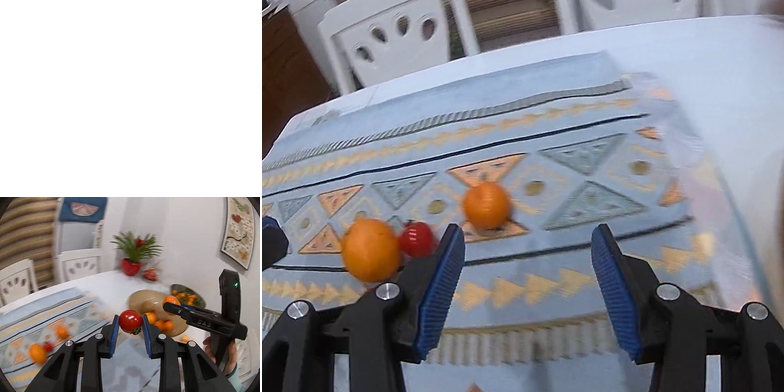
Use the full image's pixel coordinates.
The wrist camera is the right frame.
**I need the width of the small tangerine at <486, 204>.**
4.3 cm

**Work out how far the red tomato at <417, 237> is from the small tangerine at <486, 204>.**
6.8 cm

